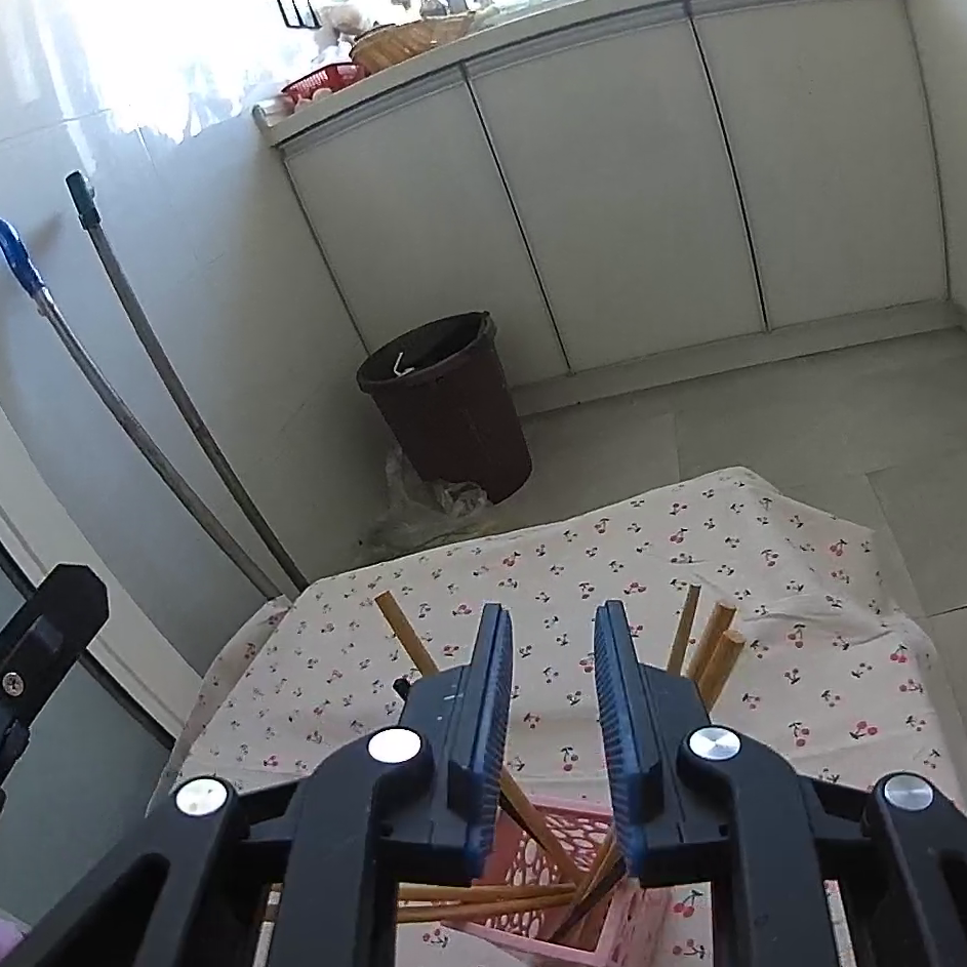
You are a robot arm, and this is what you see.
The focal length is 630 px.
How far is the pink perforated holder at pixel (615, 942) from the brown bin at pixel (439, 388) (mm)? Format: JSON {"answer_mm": 878}
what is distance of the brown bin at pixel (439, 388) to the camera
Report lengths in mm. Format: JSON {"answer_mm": 994}
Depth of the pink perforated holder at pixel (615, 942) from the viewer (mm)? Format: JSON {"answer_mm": 205}
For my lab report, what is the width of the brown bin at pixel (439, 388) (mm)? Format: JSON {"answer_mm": 213}
